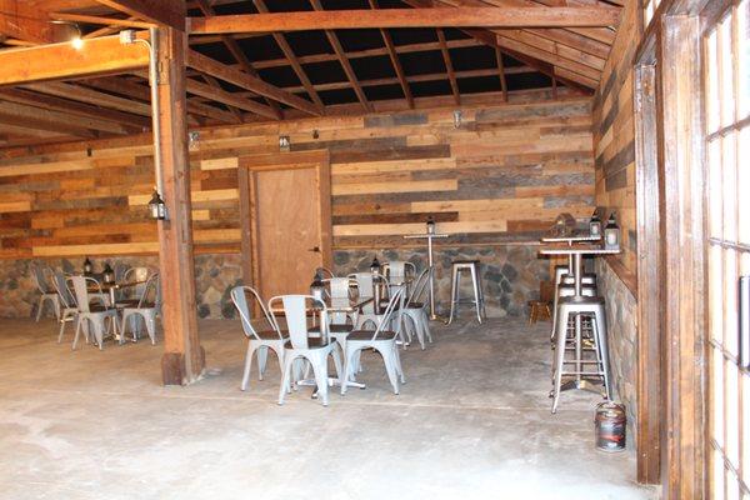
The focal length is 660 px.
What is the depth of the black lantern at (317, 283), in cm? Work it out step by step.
Opposite edges: (318, 269), (320, 299)
Physical size ≈ 22.9 cm
Apparent size = √((320 - 318)² + (299 - 269)²) = 30 px
Distance = focal length × physical size / apparent size = 660 × 22.9 / 30 = 503.8 cm
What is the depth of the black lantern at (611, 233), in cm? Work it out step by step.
Opposite edges: (612, 212), (613, 250)
Physical size ≈ 26.7 cm
Apparent size = √((613 - 612)² + (250 - 212)²) = 38 px
Distance = focal length × physical size / apparent size = 660 × 26.7 / 38 = 463.7 cm
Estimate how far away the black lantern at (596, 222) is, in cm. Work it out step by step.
Opposite edges: (596, 208), (596, 237)
Physical size ≈ 23.3 cm
Apparent size = 237 - 208 = 29 px
Distance = focal length × physical size / apparent size = 660 × 23.3 / 29 = 530.3 cm
